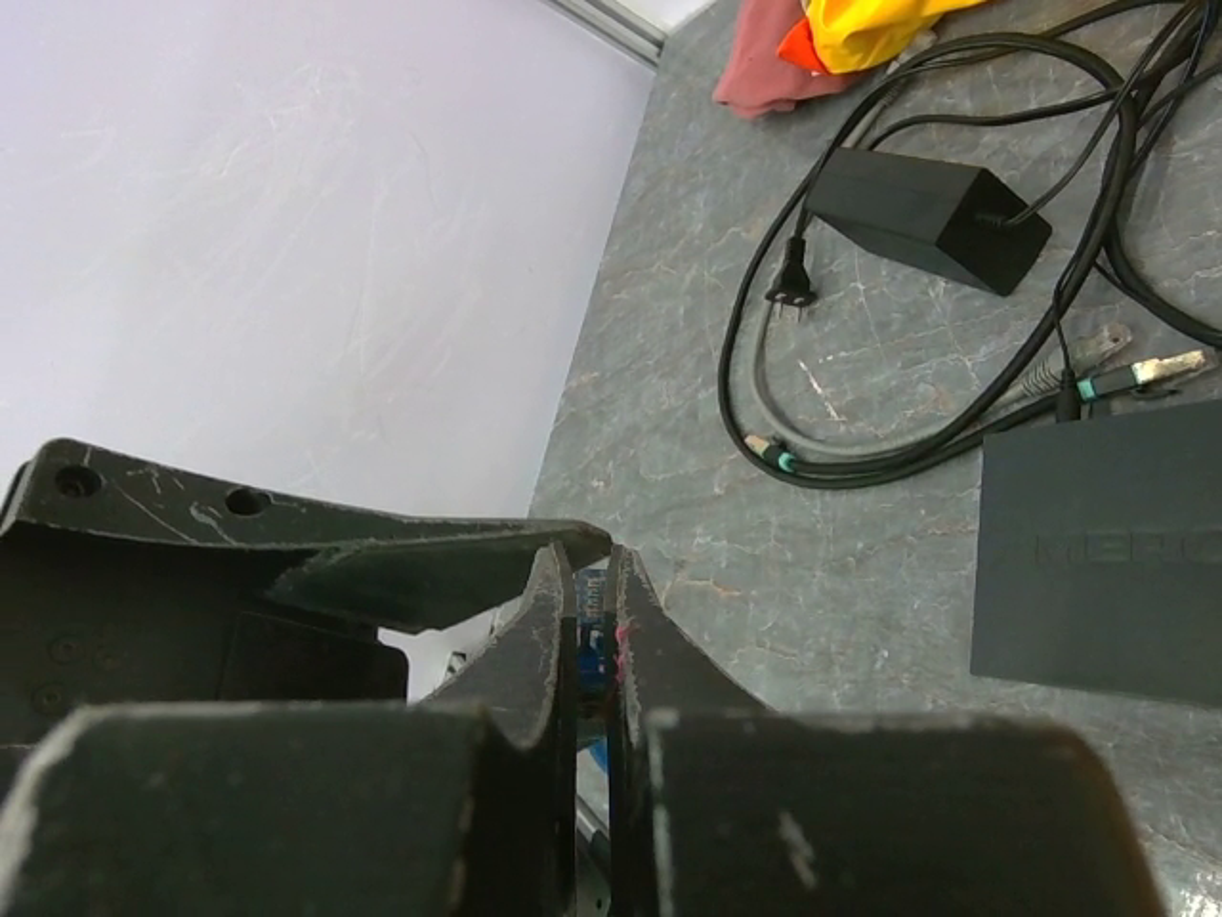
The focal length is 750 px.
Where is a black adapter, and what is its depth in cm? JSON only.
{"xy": [930, 214], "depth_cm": 32.6}
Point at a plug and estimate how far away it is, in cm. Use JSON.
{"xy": [791, 287], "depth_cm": 46.4}
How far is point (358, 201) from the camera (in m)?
0.74
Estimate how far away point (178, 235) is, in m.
0.67
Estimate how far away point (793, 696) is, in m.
0.40
